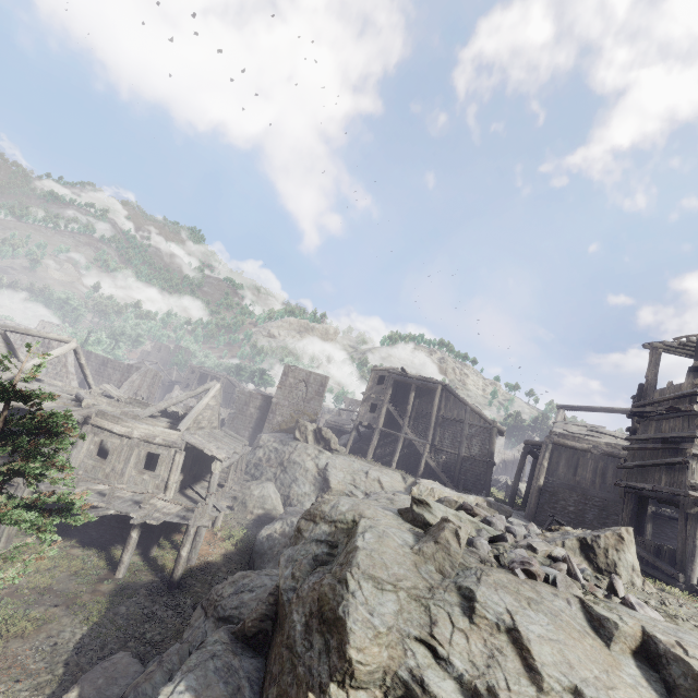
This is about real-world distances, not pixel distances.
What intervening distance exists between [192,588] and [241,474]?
12548 millimetres

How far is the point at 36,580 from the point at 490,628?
16.0m

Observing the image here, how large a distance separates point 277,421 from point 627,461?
118 feet

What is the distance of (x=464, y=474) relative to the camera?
99.1 feet

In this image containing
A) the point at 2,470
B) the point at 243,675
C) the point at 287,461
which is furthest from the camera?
the point at 287,461

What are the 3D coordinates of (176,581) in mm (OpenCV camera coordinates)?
(-7120, 9591, 14375)

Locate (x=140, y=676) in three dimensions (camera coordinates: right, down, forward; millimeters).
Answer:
(-5250, 8239, 8773)

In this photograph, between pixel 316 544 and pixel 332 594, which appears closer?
pixel 332 594

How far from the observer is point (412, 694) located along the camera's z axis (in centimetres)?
493

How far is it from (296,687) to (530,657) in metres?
3.64

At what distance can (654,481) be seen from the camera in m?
12.6

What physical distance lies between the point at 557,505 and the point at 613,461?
159 inches

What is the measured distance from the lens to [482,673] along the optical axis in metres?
5.01

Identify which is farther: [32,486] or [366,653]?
[32,486]

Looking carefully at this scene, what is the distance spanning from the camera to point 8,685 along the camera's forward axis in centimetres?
883

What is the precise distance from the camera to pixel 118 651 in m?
10.7

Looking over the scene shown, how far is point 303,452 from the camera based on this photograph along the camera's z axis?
2859 cm

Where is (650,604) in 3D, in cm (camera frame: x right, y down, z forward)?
(582, 494, 674)

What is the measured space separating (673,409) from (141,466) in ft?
74.0

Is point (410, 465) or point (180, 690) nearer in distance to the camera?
point (180, 690)

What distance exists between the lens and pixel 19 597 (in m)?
11.9

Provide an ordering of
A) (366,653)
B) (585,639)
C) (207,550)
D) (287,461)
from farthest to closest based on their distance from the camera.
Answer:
(287,461) > (207,550) > (585,639) > (366,653)

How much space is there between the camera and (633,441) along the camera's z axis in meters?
14.4
